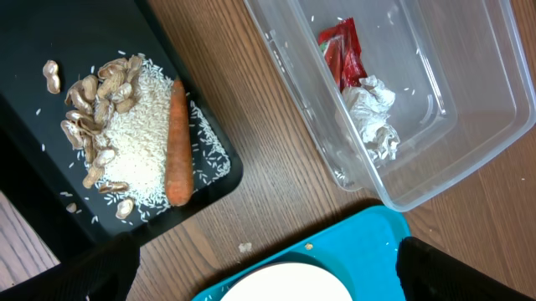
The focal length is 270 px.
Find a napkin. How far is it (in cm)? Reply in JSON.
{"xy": [373, 117], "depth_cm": 25.8}
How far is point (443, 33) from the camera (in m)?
0.31
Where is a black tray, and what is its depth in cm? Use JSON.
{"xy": [34, 33], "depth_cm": 24.8}
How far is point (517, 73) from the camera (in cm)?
25.6
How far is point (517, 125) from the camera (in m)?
0.26
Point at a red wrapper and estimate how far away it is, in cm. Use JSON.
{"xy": [343, 50], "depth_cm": 29.0}
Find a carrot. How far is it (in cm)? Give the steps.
Position in the image: (175, 143)
Edge pixels: (179, 79), (179, 206)
Size in pixels = 206 - 79 = 127 px
Physical size ≈ 12.6 cm
Distance from the camera = focal length * physical size / size in pixels = 270 * 12.6 / 127 = 26.8 cm
